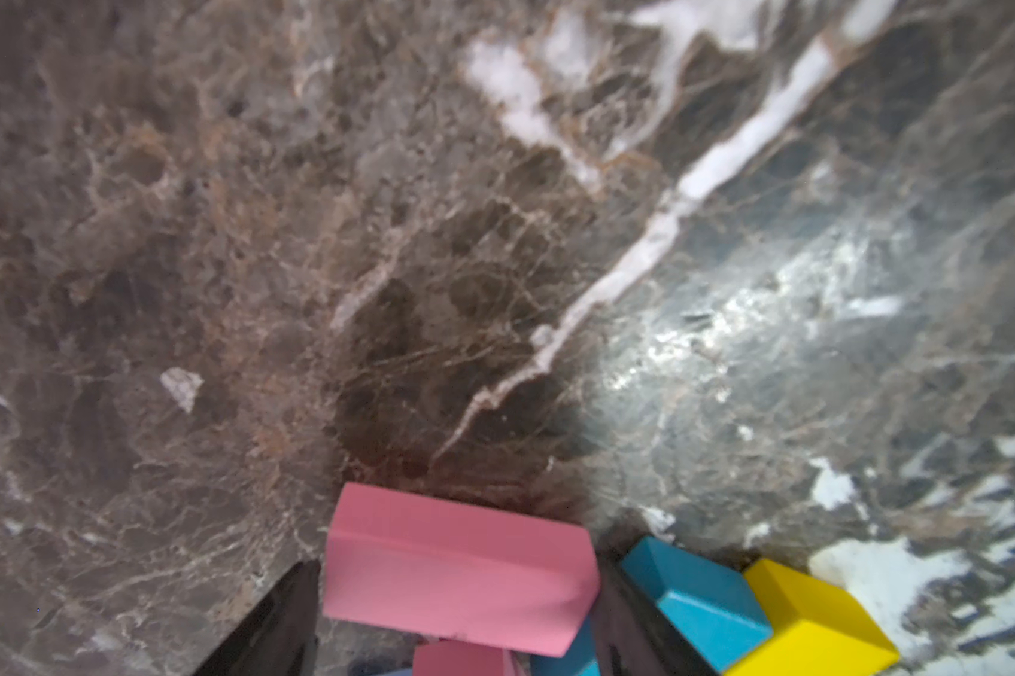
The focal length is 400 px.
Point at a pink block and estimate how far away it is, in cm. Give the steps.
Position in the image: (458, 571)
Opposite edges: (325, 547), (593, 598)
Apparent size = sqrt((593 - 325)^2 + (598 - 547)^2) = 273 px
Actual size: about 5.9 cm
Depth = focal length * actual size / apparent size = 400 * 5.9 / 273 = 8.6 cm
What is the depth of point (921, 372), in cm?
7.8
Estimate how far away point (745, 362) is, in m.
0.078
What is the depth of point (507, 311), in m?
0.076
